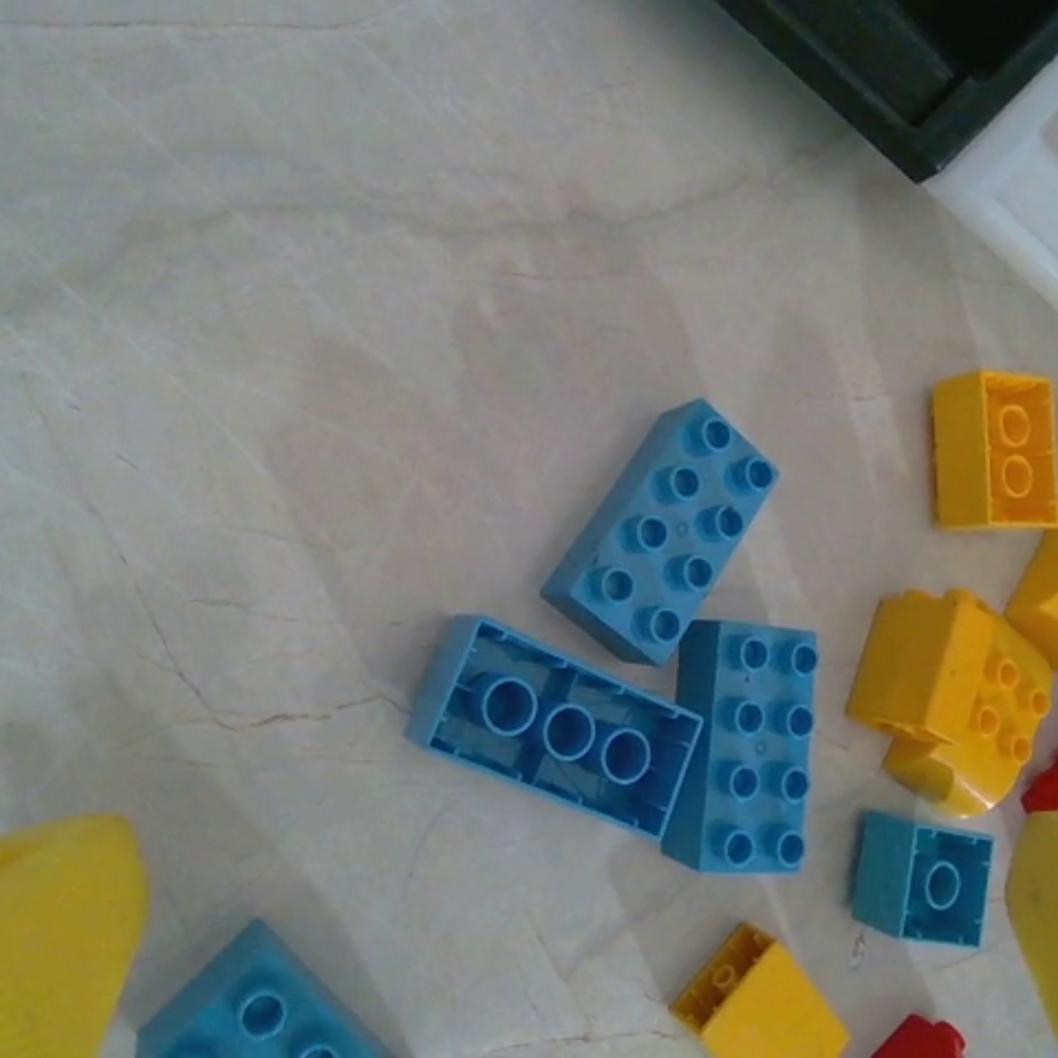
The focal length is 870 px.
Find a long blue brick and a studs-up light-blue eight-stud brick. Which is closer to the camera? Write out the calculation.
Long blue brick: at (256, 1003), depth ≈ 17.0 cm
Studs-up light-blue eight-stud brick: at (746, 673), depth ≈ 22.3 cm
Comparison: 17.0 < 22.3
Closer: long blue brick
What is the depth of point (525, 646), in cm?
20.1
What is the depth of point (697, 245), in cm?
25.1
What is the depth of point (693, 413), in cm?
22.3
